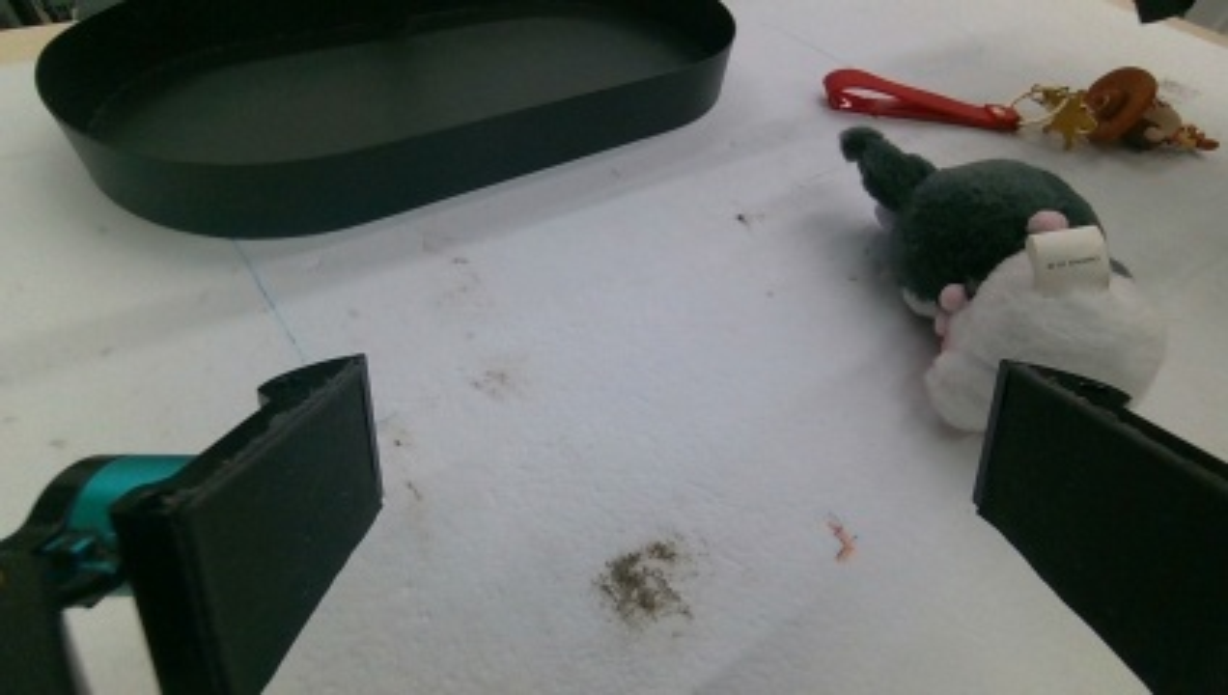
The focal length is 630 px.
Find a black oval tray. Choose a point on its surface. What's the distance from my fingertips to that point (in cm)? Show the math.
Where the fingertips would meet: at (667, 389), depth ≈ 11.4 cm
Black oval tray: at (273, 120), depth ≈ 26.7 cm
Ahead = object depth − fingertip depth = 26.7 − 11.4 = 15.3 cm
Right of the fingertips ≈ -15.5 cm
Down from the fingertips ≈ -10.5 cm
Straight-line distance = √(ahead² + right² + down²) = √(15.3² + (-15.5)² + (-10.5)²) = 24.2 cm
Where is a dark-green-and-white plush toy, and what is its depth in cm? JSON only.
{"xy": [957, 209], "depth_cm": 20.1}
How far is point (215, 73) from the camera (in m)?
0.28
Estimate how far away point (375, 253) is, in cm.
22.1
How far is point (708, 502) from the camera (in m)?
0.17
